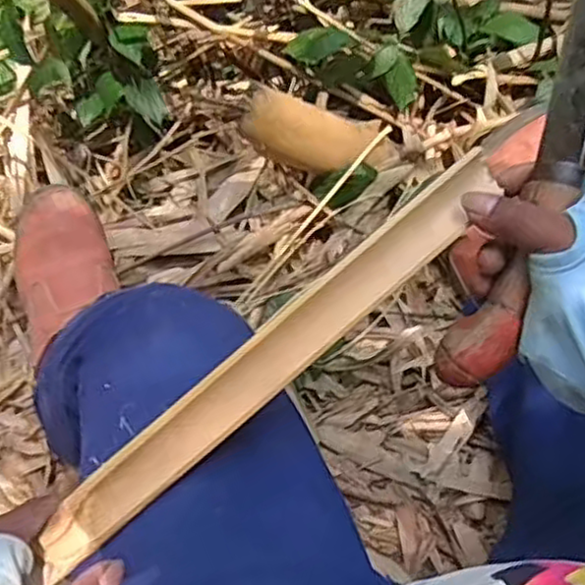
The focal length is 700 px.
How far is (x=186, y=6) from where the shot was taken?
3.050ft

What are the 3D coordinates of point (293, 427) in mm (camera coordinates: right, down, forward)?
(1, 91, 477)

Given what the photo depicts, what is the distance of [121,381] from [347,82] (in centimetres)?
66.3

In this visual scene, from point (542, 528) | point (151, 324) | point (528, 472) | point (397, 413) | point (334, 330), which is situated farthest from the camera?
point (397, 413)

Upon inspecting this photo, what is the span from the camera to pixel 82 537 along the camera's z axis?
40.6cm

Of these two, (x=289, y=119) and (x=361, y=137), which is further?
(x=361, y=137)

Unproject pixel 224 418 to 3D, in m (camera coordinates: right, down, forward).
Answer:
(-0.039, 0.072, 0.406)

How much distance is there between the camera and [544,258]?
0.361 meters

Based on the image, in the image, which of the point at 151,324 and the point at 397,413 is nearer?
the point at 151,324

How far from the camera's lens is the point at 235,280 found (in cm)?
93.8

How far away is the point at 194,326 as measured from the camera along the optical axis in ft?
1.518

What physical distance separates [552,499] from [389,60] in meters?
0.621

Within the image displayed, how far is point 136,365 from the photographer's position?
17.35 inches

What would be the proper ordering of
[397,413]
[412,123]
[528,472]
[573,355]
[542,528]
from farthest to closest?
[412,123], [397,413], [528,472], [542,528], [573,355]

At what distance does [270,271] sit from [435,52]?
1.262ft

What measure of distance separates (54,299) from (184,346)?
45.4cm

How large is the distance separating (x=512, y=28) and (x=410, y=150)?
252mm

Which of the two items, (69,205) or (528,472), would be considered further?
(69,205)

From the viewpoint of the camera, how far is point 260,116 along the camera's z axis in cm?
79.7

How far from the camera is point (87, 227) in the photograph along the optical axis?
2.860 feet

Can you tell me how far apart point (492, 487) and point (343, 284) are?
1.364 feet

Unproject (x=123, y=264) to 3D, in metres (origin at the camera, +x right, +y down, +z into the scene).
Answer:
(-0.228, -0.037, 0.957)

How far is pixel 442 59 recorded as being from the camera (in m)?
0.971
